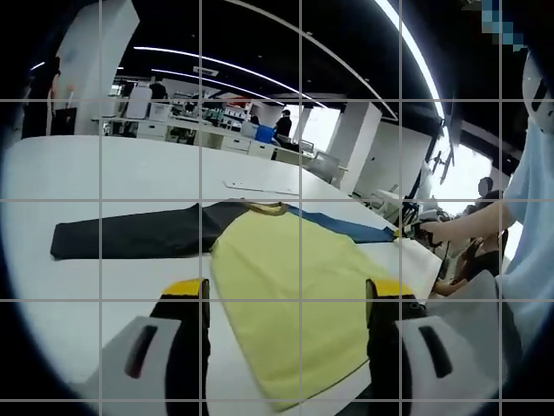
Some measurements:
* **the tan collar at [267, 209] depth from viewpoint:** 0.470m
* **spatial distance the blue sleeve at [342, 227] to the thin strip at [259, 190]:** 0.290m
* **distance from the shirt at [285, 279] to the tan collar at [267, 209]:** 0.230m
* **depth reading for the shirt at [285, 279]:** 0.269m
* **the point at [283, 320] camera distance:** 0.196m
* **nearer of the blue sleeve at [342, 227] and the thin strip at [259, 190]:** the blue sleeve
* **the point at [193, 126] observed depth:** 2.260m
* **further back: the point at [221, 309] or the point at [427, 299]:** the point at [427, 299]
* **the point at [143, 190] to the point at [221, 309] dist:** 0.349m
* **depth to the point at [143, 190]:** 0.357m
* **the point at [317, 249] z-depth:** 0.377m
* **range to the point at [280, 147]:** 2.711m
